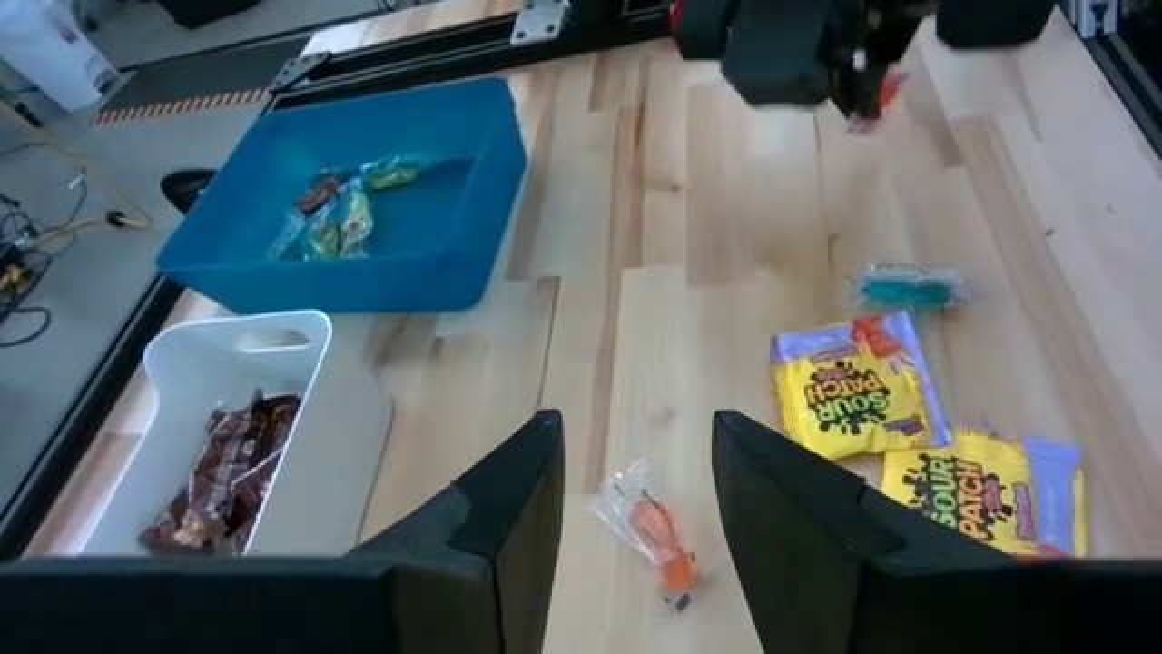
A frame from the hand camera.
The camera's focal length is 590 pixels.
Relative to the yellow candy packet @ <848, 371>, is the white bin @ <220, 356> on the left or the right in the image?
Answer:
left
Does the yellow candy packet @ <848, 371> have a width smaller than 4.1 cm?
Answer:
no
